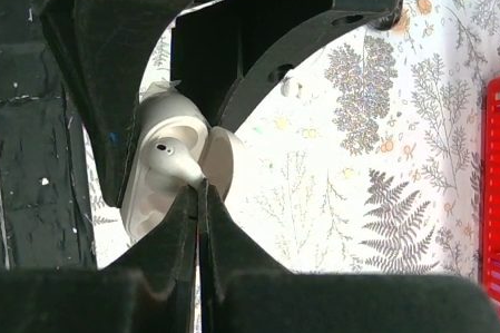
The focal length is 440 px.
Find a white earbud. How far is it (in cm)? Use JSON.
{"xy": [172, 163], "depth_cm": 14.3}
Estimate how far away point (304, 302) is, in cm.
3.3
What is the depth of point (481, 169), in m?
0.516
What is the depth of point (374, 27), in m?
0.465
